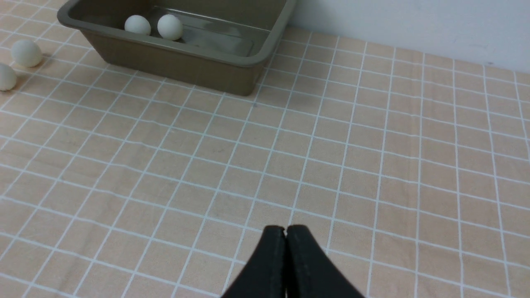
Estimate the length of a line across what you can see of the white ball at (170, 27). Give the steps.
Real size ≈ 4.0 cm
Opposite edges: (157, 27), (183, 27)
Size in pixels = 183 - 157 = 26 px
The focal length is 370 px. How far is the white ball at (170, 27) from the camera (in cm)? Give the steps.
Depth = focal length × real size / size in pixels = 370 × 4.0 / 26 = 56.9 cm
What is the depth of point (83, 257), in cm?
40.6
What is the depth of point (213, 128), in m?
0.52
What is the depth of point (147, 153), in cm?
49.4
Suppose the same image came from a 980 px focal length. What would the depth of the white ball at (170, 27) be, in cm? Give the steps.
Depth = focal length × real size / size in pixels = 980 × 4.0 / 26 = 150.8 cm
